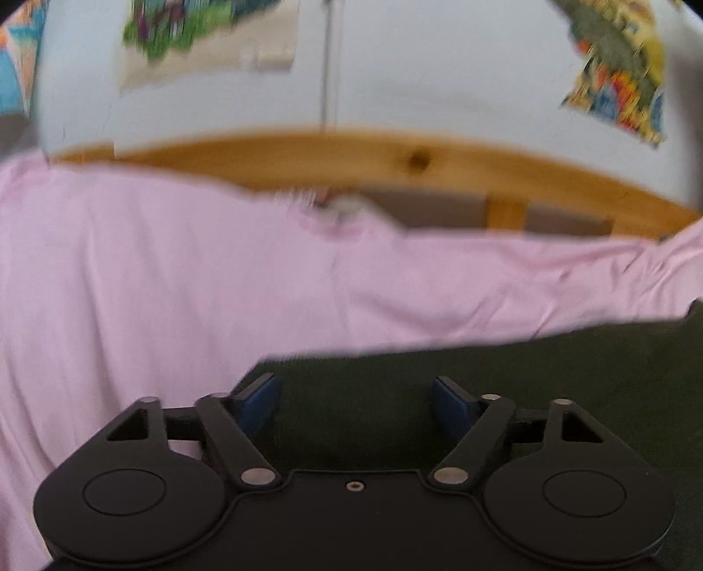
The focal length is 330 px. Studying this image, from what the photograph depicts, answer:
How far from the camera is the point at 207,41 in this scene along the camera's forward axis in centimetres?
28.2

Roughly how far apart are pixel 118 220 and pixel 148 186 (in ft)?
0.15

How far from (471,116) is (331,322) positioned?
30.3 centimetres

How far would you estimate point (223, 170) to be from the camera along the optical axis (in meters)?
0.31

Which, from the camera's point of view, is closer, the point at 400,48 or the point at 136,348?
the point at 136,348

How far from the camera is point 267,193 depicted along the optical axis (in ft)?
1.04

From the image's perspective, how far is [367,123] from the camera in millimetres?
340

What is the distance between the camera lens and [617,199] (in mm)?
313

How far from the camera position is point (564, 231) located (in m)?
0.35

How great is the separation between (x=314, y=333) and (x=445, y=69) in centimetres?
33.8

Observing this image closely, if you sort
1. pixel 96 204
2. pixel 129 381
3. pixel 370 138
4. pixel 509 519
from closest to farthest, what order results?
pixel 509 519 → pixel 129 381 → pixel 96 204 → pixel 370 138

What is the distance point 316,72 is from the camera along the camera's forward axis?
0.31 m

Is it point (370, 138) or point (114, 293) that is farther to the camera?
point (370, 138)

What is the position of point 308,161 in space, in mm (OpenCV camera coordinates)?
(-45, -140, 306)

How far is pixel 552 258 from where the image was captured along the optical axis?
32.9 centimetres

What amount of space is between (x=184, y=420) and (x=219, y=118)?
371 millimetres

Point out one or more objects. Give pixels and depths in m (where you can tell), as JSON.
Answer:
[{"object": "wooden rail", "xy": [396, 163], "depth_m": 0.308}, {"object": "dark green garment", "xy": [549, 373]}, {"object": "pink sheet", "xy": [176, 285], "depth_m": 0.183}]

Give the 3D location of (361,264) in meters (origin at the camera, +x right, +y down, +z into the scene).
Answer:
(0.007, -0.031, 0.283)
